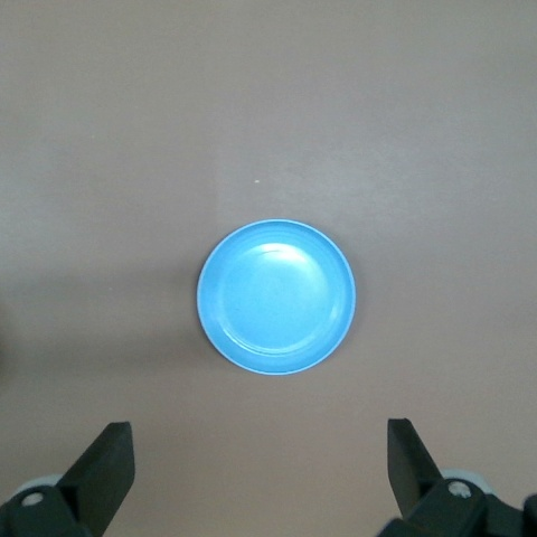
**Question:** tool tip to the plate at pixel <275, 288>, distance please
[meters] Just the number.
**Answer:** 0.39

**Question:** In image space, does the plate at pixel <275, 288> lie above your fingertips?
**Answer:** yes

